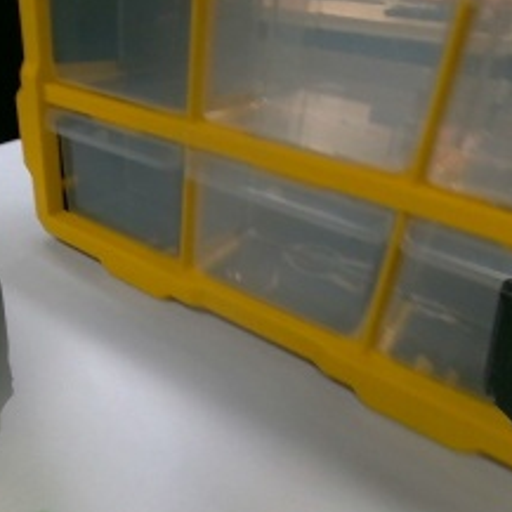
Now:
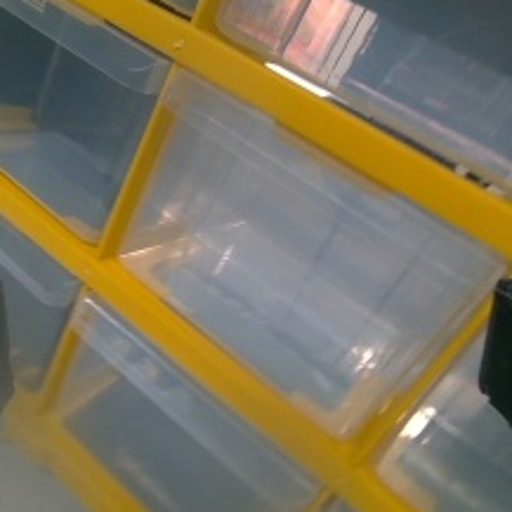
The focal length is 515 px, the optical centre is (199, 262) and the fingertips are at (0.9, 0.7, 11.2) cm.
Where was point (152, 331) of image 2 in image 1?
[243, 153]
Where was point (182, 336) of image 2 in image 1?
[266, 147]
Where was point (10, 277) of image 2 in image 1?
[134, 163]
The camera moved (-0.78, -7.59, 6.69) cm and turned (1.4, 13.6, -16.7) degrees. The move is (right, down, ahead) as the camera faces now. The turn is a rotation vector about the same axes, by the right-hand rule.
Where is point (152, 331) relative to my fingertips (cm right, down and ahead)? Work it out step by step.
Same point in image 1: (243, 153)
Lens distortion: small
Without the rotation = (243, 153) rotated by (-1.4, -13.6, 16.7) degrees = (150, 165)
Parallax in y = 165 - 331 = -166 px
Pixels from centre = 165 - 262 = -97 px
Depth = (focal length · move down - pixels from centre · move ahead) / parallax = (515 · (-7.59) - (-97) · 6.69) / (-166) = (-3908.85 - (-648.93)) / (-166) = -3259.92 / (-166) = 19.6 cm
Right of the camera = (x - centre x) · depth / focal length = (152 - 199) · 19.6 / 515 = -1.8 cm
Down from the camera = (y - centre y) · depth / focal length = (331 - 262) · 19.6 / 515 = 2.6 cm
Offset = (right, down, depth) - fingertips = (-1.8, 2.6, 19.6) - (0.9, 0.7, 11.2) = (-2.7, 1.9, 8.4) cm
If I closed now, would that point be between the fingertips? no
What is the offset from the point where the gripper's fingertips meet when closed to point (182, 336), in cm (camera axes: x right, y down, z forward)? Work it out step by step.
Same point in image 1: (266, 147)
Lens distortion: small
Without the rotation = (266, 147) rotated by (-1.4, -13.6, 16.7) degrees = (173, 167)
Parallax in y = 167 - 336 = -169 px
Pixels from centre = 167 - 262 = -95 px
Depth = (focal length · move down - pixels from centre · move ahead) / parallax = (515 · (-7.59) - (-95) · 6.69) / (-169) = (-3908.85 - (-635.55)) / (-169) = -3273.3 / (-169) = 19.4 cm
Right of the camera = (x - centre x) · depth / focal length = (182 - 199) · 19.4 / 515 = -0.6 cm
Down from the camera = (y - centre y) · depth / focal length = (336 - 262) · 19.4 / 515 = 2.8 cm
Offset = (right, down, depth) - fingertips = (-0.6, 2.8, 19.4) - (0.9, 0.7, 11.2) = (-1.5, 2.1, 8.2) cm
If I closed now, would that point be between the fingertips? no
